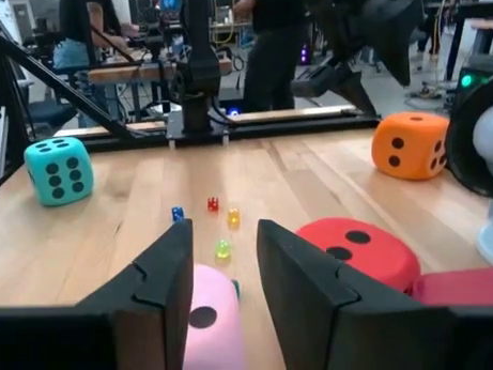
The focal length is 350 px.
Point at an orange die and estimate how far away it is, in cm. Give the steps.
Location: (407, 143)
Edge pixels: (406, 179), (411, 113)
Size in the image = √((411 - 406)² + (179 - 113)²) = 66 px
Actual size ≈ 9.8 cm
Distance from the camera = focal length · actual size / size in the image = 350 · 9.8 / 66 = 52.0 cm
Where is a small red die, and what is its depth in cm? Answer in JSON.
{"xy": [213, 202], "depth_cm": 46.1}
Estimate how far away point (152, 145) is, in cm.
70.5
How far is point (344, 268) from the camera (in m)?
0.07
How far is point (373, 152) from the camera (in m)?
0.53
